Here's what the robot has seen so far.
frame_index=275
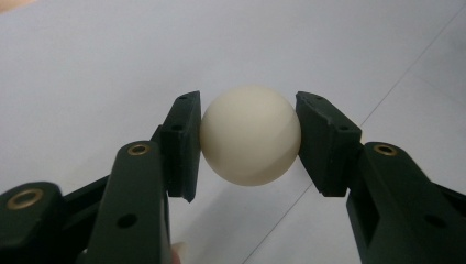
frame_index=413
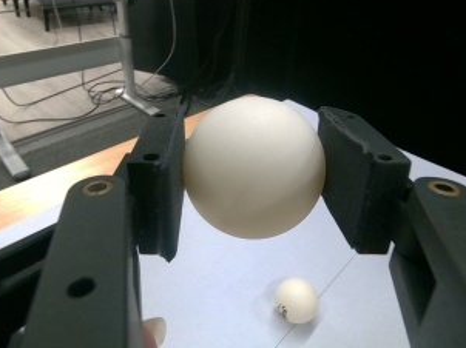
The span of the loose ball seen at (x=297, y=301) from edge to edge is 4.0 cm.
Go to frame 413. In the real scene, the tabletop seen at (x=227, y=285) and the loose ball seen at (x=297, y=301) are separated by 7.8 cm, point to point.
